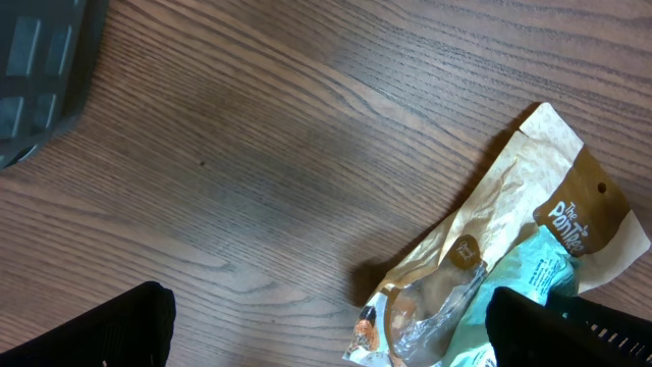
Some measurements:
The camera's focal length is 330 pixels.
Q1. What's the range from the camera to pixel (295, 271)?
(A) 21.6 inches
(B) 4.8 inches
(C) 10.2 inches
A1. C

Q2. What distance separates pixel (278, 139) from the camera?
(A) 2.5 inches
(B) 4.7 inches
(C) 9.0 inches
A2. C

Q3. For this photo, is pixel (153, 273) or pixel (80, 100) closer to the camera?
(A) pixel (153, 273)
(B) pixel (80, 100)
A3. B

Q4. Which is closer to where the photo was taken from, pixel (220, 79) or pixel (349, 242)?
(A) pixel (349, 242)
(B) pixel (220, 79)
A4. B

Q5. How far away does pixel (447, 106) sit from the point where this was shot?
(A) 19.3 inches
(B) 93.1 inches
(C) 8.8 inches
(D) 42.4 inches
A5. C

